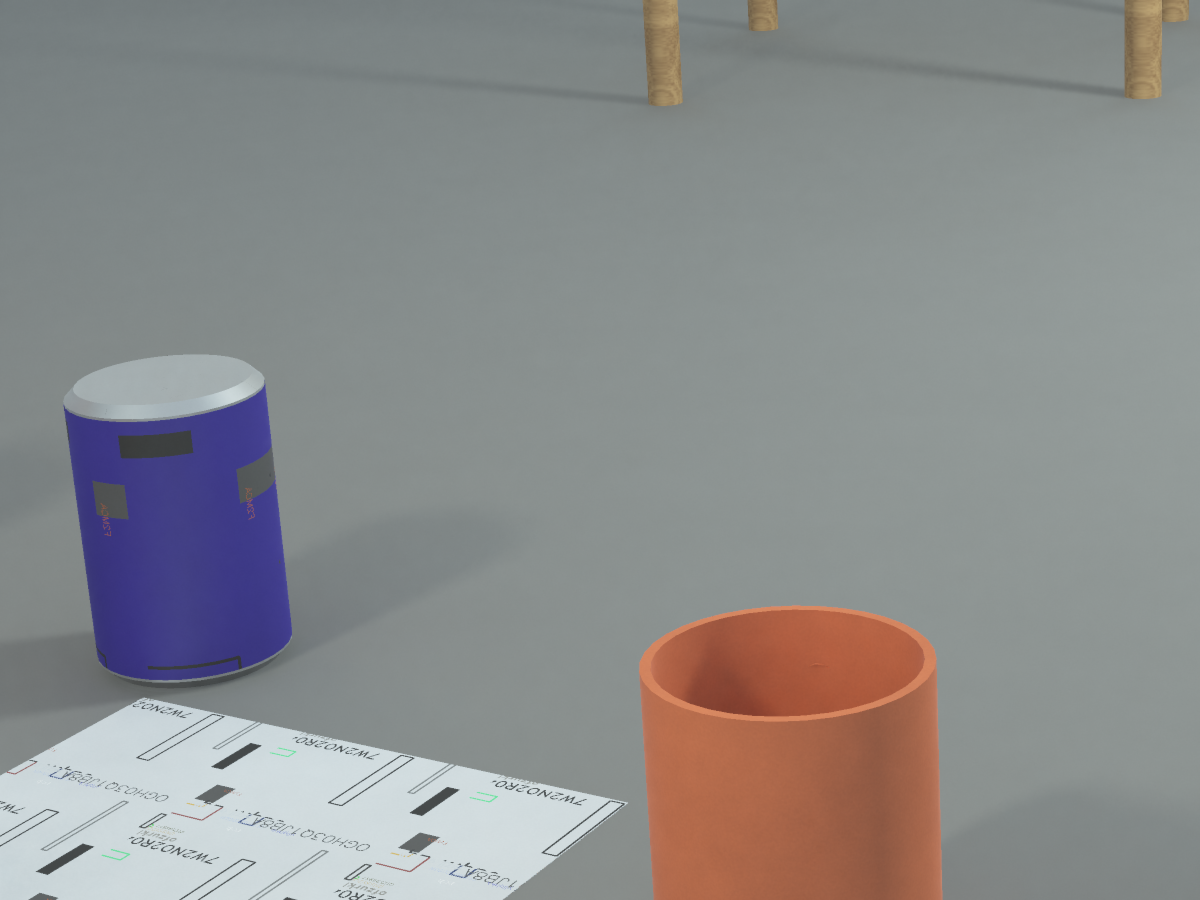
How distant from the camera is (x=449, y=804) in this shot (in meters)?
0.823

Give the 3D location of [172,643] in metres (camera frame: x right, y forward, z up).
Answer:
(-0.157, 0.923, -0.071)

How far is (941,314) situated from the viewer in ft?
4.481

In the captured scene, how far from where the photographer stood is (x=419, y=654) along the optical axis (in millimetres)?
949

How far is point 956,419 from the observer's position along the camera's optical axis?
3.888 feet

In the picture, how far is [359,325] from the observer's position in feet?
4.669

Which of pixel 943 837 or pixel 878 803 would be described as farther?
pixel 943 837

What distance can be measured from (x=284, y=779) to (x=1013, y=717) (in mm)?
249

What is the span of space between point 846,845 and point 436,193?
1172 mm

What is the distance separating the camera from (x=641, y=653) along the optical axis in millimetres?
936

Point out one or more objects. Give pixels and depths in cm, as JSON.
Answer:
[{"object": "mug", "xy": [792, 774], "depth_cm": 62.5}]

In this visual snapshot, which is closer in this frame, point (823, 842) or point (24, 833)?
point (823, 842)

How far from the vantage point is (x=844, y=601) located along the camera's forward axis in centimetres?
97.3

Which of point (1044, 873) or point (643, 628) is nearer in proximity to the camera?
point (1044, 873)

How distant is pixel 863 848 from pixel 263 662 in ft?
1.187

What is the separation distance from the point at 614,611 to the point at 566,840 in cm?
19.6

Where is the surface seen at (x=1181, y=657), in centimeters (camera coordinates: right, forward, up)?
(20.8, 90.0, -7.4)

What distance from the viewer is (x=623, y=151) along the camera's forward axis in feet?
6.099
